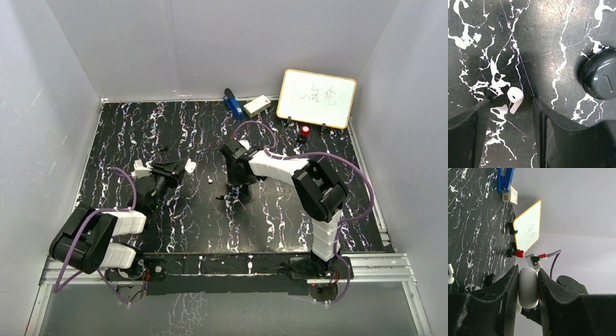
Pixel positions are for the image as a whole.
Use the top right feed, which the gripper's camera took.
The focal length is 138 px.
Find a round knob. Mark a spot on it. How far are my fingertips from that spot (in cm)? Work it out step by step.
Where the fingertips would meet: pixel (511, 100), depth ≈ 14.9 cm
Round knob: pixel (606, 73), depth ≈ 11.6 cm
Forward = object depth - fingertip depth = 11.6 - 14.9 = -3.3 cm
Right of the fingertips ≈ 8.2 cm
Down from the fingertips ≈ -2.7 cm
Total distance = sqrt(forward^2 + right^2 + down^2) = sqrt((-3.3)^2 + 8.2^2 + (-2.7)^2) = 9.2 cm
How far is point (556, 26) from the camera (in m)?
0.117
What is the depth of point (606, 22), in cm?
11.6
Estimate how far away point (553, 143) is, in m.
0.069
